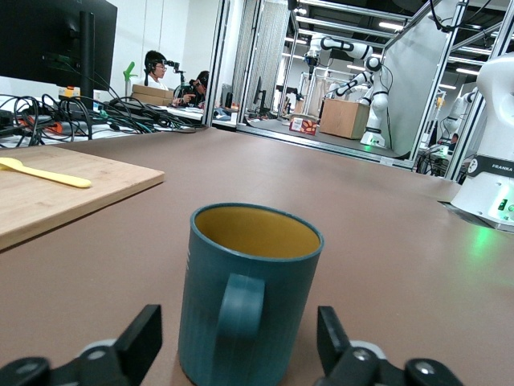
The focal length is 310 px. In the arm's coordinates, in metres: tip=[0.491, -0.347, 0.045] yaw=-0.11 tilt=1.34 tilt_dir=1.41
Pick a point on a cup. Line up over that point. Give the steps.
Cup: pixel (250, 294)
Where the gripper would land: (239, 314)
Offset right in the image ≈ 0.002 m
Offset up in the image ≈ -0.011 m, ignoring height (the point only appears above the landing spot because of the viewpoint)
Image right, in the arm's axes = (cos(yaw), sin(yaw)) = (cos(-0.11), sin(-0.11)) = (0.994, -0.110)
Image up, in the arm's axes = (-sin(yaw), cos(yaw)) = (0.110, 0.994)
Move = offset right × image right + offset up × image up = 0.002 × (0.994, -0.110) + (-0.011) × (0.110, 0.994) = (0.001, -0.011) m
New position = tip + move = (0.491, -0.347) + (0.001, -0.011) = (0.492, -0.358) m
Length of the move = √(0.001² + (-0.011)²) = 0.011 m
Lined up before the move (within 0.02 m)? 0.011 < 0.02, so yes
